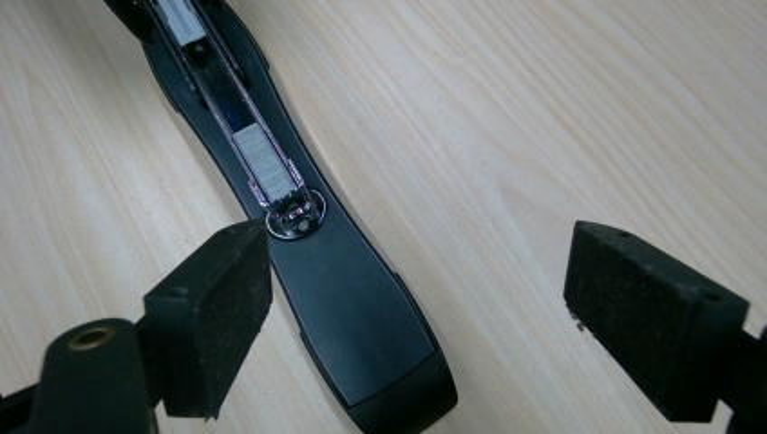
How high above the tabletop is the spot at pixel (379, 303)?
1.6 centimetres.
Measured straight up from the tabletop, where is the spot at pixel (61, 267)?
0.0 centimetres.
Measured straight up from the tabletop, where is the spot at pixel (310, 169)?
1.6 centimetres.
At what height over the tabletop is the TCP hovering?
7.8 centimetres.
